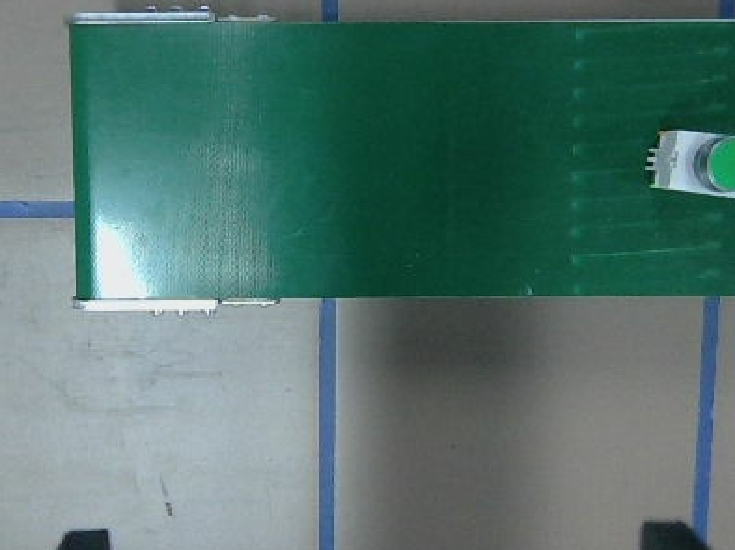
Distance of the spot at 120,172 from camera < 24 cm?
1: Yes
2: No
2
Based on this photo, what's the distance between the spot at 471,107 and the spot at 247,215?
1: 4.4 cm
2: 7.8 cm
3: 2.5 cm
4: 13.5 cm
4
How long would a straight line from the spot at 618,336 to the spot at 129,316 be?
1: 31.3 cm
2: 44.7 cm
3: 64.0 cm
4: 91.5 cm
1
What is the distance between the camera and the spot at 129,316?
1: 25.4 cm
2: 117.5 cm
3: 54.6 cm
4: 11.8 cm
3
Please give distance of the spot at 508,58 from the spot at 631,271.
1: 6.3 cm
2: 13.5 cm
2
